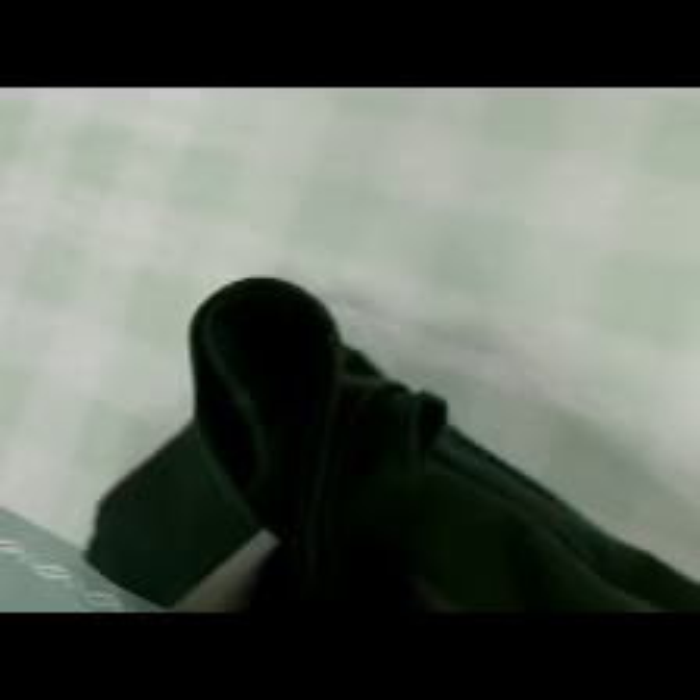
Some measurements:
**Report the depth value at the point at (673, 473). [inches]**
11.4 in.

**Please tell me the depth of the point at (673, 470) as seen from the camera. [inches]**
11.4 in.

